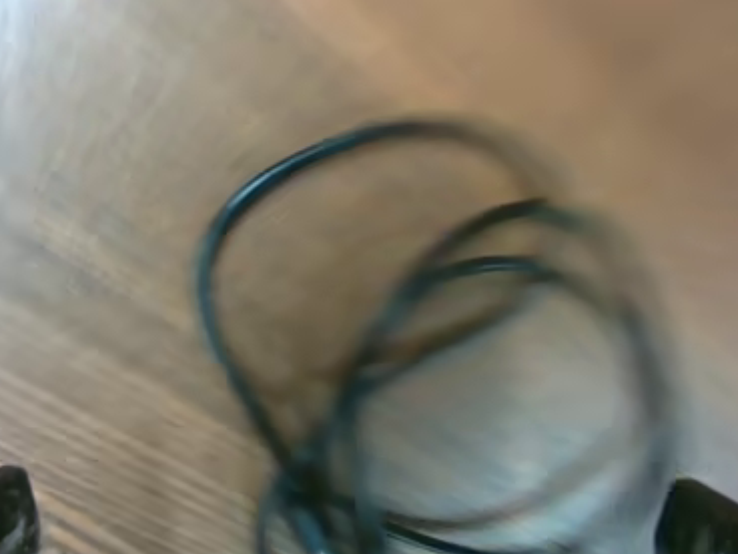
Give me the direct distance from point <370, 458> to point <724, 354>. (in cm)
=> Approximately 11.3cm.
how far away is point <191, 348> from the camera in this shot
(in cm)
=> Approximately 15.1cm.
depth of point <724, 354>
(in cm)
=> Approximately 19.6cm.
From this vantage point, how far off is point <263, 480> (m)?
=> Approximately 0.161m.
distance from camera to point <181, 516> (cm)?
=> Approximately 15.6cm.
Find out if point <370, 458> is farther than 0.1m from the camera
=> Yes.
